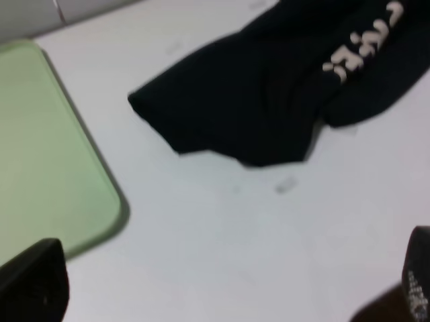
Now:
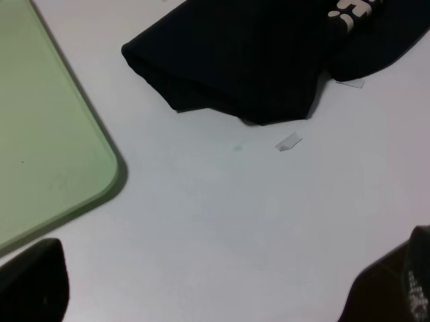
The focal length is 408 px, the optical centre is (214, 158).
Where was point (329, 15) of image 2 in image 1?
[324, 68]
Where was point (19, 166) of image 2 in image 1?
[24, 204]
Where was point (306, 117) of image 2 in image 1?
[302, 161]
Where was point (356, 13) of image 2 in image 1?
[349, 66]
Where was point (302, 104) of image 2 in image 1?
[298, 148]
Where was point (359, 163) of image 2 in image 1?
[354, 206]
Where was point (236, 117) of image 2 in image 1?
[236, 160]
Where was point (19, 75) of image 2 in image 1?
[29, 118]
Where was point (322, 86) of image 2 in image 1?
[317, 133]
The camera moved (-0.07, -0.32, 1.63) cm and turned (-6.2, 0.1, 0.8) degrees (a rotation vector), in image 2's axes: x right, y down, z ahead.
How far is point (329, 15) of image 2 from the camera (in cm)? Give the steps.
Same point in image 1: (324, 68)
Lens distortion: small
Corrected for the turn = (324, 68) rotated by (6.2, -0.1, -0.8) degrees = (325, 19)
Disparity in x = 325 - 329 = -4 px, too small to triangulate
Depth ~ 44.8 cm
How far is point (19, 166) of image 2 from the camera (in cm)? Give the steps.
Same point in image 1: (24, 204)
Lens distortion: small
Corrected for the turn = (24, 204) rotated by (6.2, -0.1, -0.8) degrees = (25, 162)
Disparity in x = 25 - 19 = 6 px, too small to triangulate
Depth ~ 41.2 cm
